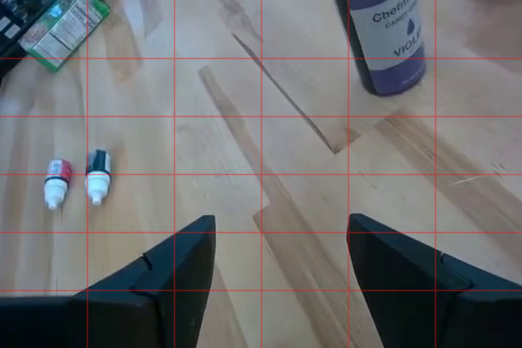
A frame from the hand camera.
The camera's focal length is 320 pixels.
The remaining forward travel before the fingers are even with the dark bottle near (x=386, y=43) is 62 mm.
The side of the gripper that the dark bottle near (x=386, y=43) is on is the right.
